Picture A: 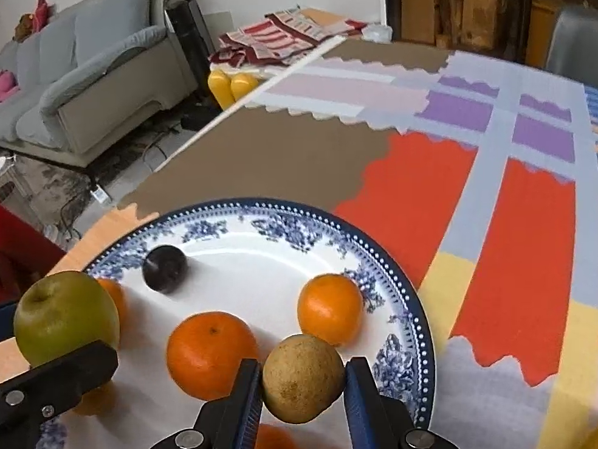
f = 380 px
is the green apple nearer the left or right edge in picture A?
Left
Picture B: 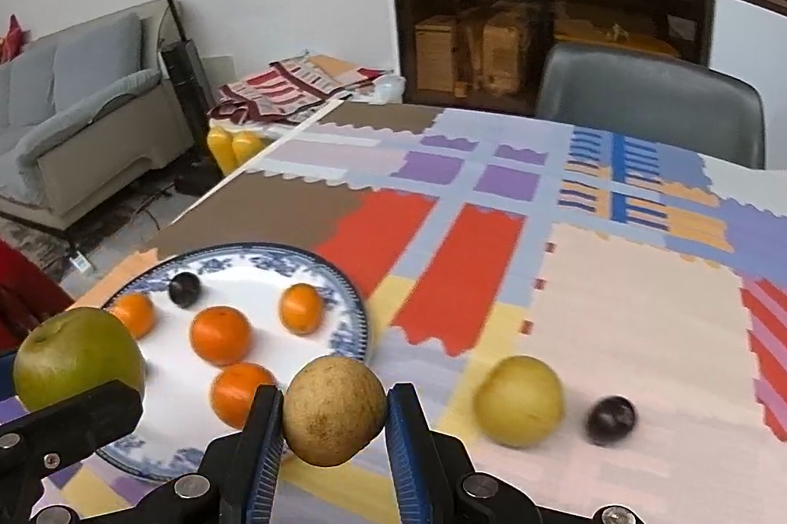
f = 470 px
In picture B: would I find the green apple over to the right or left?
Left
